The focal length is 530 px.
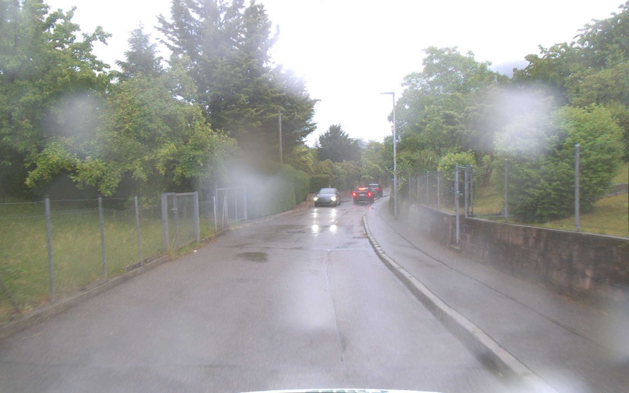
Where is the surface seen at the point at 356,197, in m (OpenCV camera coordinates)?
(3.47, 0.35, 49.53)

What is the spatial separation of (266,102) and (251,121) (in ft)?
8.73

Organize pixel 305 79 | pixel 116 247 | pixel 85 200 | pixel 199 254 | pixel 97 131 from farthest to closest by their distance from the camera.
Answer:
pixel 305 79, pixel 85 200, pixel 97 131, pixel 199 254, pixel 116 247

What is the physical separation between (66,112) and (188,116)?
3.84 meters

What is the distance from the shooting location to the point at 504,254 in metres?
9.34

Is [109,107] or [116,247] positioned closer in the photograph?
[116,247]

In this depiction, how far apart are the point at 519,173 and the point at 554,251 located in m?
2.36

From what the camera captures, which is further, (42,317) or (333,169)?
(333,169)

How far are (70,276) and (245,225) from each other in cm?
1300

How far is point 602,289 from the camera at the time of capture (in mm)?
6218

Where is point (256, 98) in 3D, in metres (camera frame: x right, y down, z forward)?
(-4.71, -6.73, 39.28)

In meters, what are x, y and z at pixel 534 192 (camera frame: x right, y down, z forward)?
(3.93, -0.02, 9.69)

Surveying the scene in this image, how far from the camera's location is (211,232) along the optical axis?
628 inches

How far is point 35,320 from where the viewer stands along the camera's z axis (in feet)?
19.1

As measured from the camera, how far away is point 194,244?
14097mm

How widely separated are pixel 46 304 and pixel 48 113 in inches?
511

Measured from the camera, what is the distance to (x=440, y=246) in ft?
43.1

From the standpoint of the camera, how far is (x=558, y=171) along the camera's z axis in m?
9.23

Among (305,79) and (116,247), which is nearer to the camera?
(116,247)

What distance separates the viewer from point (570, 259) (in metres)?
6.98

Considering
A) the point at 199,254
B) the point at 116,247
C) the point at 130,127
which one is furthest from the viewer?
the point at 130,127

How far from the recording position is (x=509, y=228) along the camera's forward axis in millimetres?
9126

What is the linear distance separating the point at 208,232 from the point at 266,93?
967 inches
